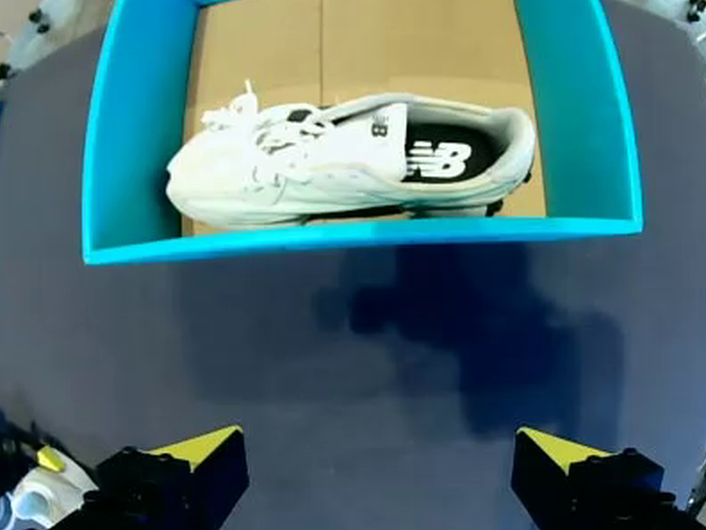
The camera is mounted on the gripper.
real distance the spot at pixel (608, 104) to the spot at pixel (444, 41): 18.7 centimetres
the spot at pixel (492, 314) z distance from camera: 33.2 centimetres
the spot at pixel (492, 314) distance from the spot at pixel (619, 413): 20.9 centimetres
